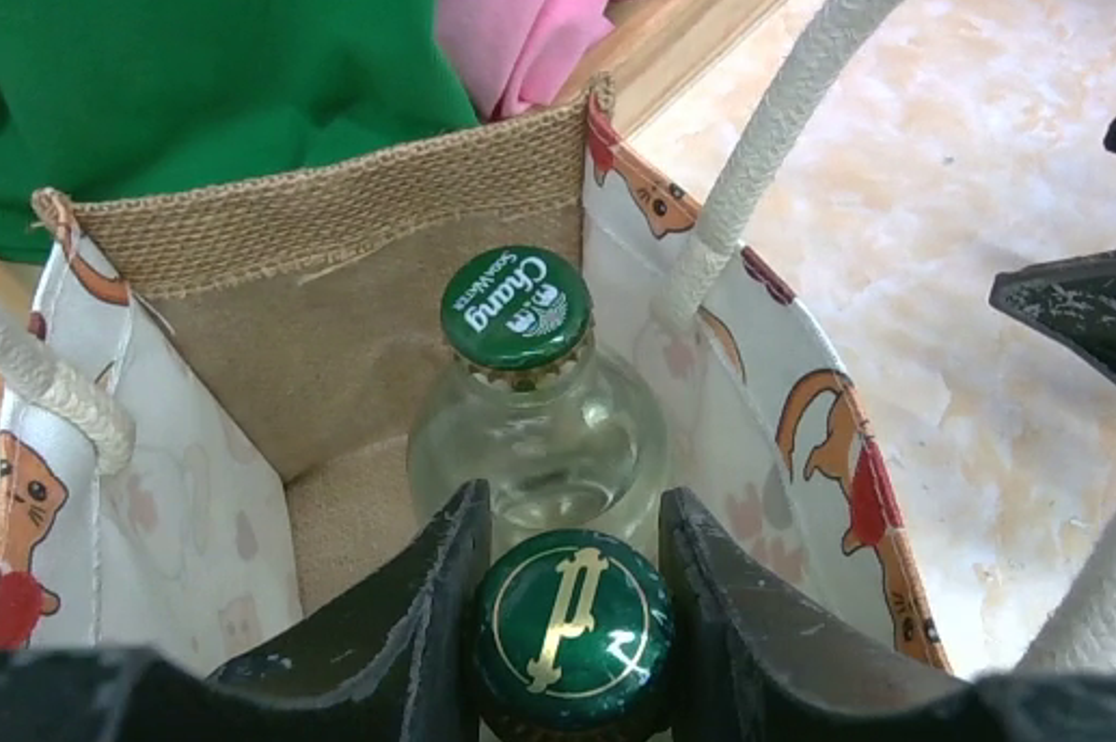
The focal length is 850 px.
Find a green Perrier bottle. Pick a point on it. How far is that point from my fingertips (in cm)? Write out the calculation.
Where the fingertips would meet: at (579, 509), depth ≈ 14.9 cm
Green Perrier bottle: at (570, 630), depth ≈ 10.7 cm
Ahead = object depth − fingertip depth = 10.7 − 14.9 = -4.2 cm
Right of the fingertips ≈ -0.1 cm
Down from the fingertips ≈ 1.0 cm
Straight-line distance = √(ahead² + right² + down²) = √((-4.2)² + (-0.1)² + 1.0²) = 4.3 cm
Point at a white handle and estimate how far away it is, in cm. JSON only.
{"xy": [33, 372], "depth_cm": 16.1}
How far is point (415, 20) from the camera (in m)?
0.27
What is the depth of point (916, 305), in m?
0.35
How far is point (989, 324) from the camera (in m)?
0.34
